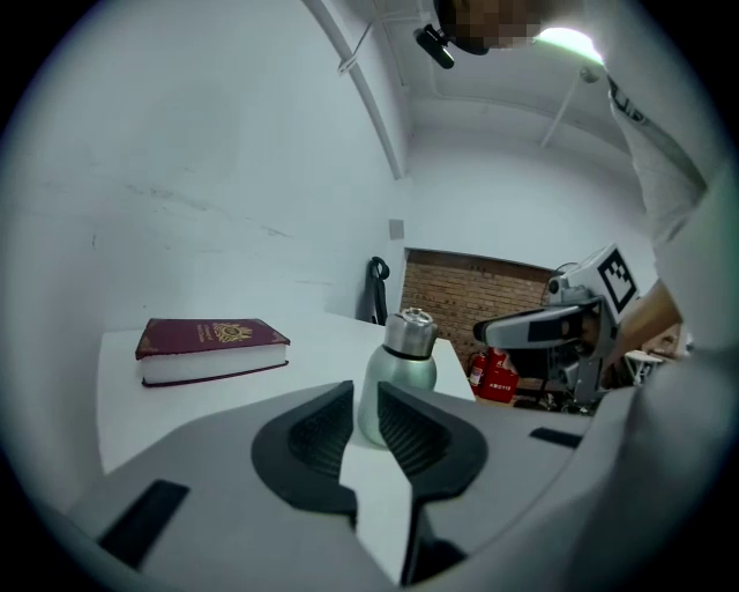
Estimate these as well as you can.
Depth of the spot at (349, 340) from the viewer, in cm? 49.7 cm
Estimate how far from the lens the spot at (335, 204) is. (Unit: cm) 80.2 cm
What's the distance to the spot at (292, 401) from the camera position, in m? 0.079 m
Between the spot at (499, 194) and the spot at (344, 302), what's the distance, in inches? 79.6 in
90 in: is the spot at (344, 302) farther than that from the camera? nope
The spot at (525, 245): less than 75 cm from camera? nope
